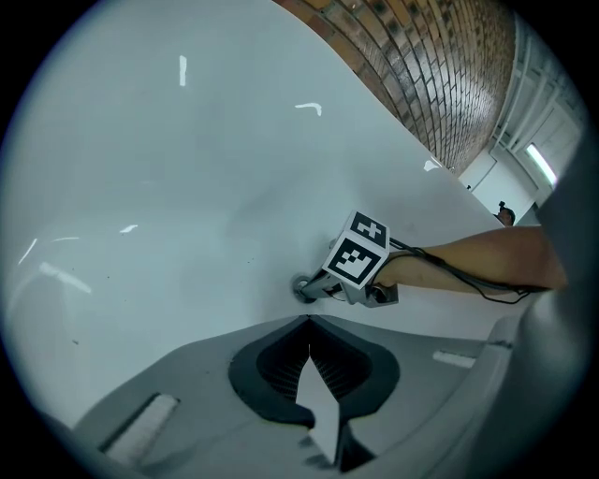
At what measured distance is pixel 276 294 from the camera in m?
0.28

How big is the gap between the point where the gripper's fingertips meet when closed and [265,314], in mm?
208

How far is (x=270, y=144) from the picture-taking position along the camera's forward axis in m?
0.24

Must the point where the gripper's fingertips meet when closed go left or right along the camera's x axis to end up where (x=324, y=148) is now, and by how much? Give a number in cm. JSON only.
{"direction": "right", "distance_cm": 4.3}

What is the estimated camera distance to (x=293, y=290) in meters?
0.30

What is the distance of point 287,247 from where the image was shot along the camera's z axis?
309 mm

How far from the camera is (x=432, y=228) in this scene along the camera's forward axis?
36.8cm

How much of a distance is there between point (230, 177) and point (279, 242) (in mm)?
166

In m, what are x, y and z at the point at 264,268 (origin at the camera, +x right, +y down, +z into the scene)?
(-0.077, 0.060, 0.284)

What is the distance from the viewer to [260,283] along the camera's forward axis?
0.902 ft

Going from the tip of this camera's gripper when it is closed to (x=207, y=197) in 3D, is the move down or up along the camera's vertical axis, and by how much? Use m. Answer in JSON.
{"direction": "up", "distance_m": 0.131}

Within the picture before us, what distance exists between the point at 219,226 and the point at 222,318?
181 mm

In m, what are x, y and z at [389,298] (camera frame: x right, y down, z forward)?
(0.152, 0.102, 0.211)

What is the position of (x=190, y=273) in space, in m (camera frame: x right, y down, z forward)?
(-0.206, 0.062, 0.218)

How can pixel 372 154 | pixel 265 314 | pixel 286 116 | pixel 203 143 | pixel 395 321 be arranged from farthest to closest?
pixel 395 321 > pixel 372 154 > pixel 265 314 > pixel 286 116 > pixel 203 143

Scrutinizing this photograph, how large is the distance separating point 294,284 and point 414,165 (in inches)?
17.90

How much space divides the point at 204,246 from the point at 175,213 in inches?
3.09

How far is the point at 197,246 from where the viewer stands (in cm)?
22.2

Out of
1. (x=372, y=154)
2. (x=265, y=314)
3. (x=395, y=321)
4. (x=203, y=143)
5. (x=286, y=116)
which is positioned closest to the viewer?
(x=203, y=143)

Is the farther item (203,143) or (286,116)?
(286,116)

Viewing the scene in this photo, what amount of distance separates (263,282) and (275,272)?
32mm

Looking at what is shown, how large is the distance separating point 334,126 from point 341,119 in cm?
2.3

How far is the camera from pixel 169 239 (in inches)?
7.80

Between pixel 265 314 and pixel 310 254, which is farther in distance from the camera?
pixel 310 254

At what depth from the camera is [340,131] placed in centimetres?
26.6

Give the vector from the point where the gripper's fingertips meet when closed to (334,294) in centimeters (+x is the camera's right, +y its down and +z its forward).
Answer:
(5.2, 4.5, 13.3)

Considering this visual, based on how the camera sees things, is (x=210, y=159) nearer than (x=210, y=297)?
Yes
